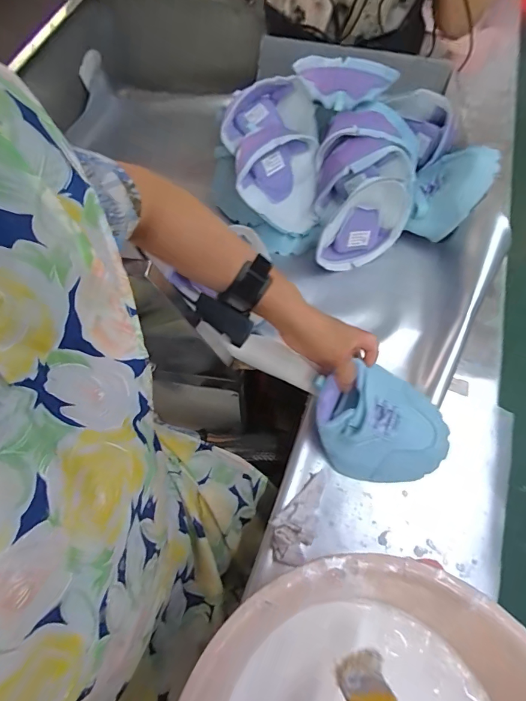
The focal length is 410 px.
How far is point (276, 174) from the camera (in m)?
0.626
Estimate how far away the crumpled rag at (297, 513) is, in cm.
45.8
